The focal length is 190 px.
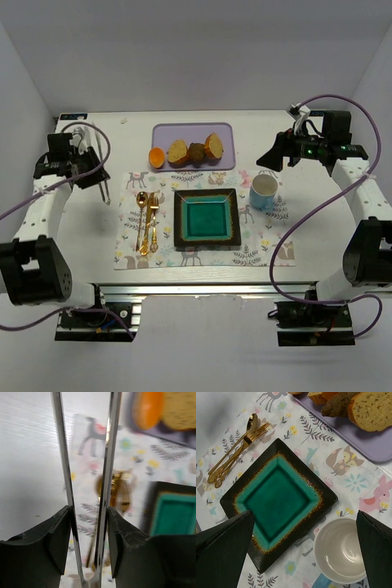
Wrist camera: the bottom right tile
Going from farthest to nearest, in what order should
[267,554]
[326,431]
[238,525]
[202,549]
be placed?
[326,431] > [267,554] > [238,525] > [202,549]

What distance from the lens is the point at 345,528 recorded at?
26.5 centimetres

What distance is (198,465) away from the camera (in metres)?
0.58

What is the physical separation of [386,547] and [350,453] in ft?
1.01

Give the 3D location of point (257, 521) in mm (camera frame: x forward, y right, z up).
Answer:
(423, -78, -69)

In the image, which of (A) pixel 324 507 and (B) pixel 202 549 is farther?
(A) pixel 324 507

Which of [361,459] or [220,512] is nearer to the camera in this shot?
[361,459]

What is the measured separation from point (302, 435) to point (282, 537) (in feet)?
0.75

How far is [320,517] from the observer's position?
13.84 inches

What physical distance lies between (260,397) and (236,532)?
1.669ft

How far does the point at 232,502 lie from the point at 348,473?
27.2cm

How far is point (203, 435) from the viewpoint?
0.61 metres

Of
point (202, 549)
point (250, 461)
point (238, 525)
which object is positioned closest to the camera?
point (202, 549)

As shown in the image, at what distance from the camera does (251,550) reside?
15.91 inches

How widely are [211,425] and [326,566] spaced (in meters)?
0.55

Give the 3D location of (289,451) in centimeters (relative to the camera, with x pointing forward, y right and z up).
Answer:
(41.8, -0.9, 8.2)

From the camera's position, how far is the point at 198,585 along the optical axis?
0.08 meters

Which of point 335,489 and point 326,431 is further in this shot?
point 326,431

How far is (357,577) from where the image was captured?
22.5cm

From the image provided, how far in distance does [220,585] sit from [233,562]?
0.056ft

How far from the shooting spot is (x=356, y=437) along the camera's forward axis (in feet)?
1.22

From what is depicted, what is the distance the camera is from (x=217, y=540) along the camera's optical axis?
0.09m

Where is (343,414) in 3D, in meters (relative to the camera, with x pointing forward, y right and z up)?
(0.350, 0.092, 0.140)
